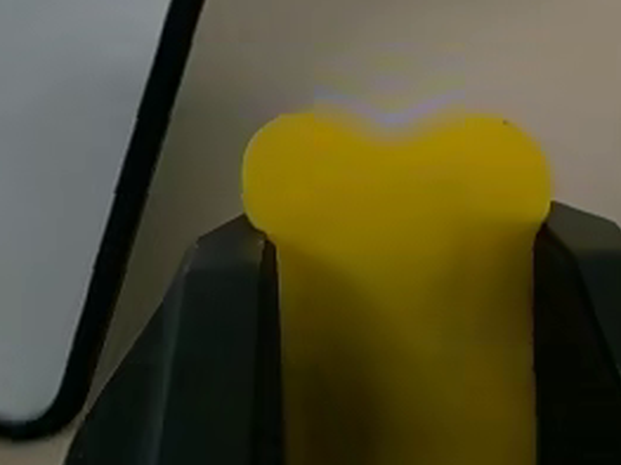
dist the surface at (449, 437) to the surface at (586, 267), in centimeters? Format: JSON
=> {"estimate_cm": 2}
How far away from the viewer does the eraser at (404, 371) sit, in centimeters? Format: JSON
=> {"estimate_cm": 9}
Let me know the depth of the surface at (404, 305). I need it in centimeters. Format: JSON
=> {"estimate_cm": 9}
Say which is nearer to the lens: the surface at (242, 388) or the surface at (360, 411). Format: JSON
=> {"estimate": "surface at (242, 388)"}
